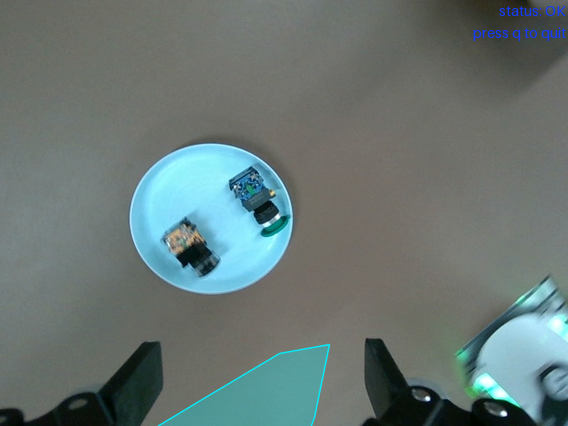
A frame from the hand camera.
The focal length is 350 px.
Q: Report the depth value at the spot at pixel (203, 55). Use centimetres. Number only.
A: 35.6
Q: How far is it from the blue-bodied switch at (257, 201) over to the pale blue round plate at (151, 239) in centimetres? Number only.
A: 13.5
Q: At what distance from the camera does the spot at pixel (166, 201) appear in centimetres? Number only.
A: 39.6
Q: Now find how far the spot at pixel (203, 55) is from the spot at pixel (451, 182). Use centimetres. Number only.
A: 34.5
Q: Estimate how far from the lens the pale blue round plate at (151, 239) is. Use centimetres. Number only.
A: 40.4
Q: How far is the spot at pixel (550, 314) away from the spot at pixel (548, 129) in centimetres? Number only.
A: 30.9
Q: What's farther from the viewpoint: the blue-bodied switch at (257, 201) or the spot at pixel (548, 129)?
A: spot at pixel (548, 129)
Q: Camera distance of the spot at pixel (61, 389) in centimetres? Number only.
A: 45.1
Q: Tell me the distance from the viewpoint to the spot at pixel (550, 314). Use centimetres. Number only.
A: 56.2
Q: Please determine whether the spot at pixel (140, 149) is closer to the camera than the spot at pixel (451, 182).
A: yes
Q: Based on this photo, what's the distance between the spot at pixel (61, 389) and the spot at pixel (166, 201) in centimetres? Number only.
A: 29.8
